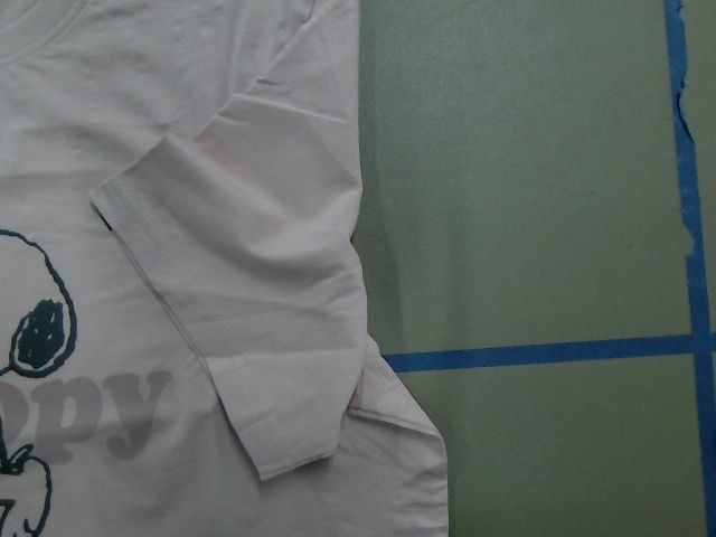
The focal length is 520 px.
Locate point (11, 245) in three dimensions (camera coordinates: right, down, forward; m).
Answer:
(-0.183, -0.011, 0.271)

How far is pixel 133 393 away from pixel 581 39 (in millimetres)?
298

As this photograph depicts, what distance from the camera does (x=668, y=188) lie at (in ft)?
0.89

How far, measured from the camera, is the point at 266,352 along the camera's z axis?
0.27 m

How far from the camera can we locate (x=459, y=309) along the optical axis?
269 mm

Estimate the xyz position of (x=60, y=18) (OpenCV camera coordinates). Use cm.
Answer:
(-16.0, -13.4, 27.7)

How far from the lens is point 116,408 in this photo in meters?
0.27

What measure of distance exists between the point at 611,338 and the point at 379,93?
0.18 metres

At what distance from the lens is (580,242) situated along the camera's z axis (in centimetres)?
26.9

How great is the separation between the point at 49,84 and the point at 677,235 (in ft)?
1.12

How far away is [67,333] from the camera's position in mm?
268

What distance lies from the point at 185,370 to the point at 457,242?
15.5 centimetres

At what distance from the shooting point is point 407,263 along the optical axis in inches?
10.63

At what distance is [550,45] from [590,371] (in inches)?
6.81

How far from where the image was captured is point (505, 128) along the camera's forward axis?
27.2 cm

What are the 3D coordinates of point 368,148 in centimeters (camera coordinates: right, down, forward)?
(0.5, -6.3, 27.3)

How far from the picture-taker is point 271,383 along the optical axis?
26.3 cm

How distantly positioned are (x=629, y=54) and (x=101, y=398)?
330 mm
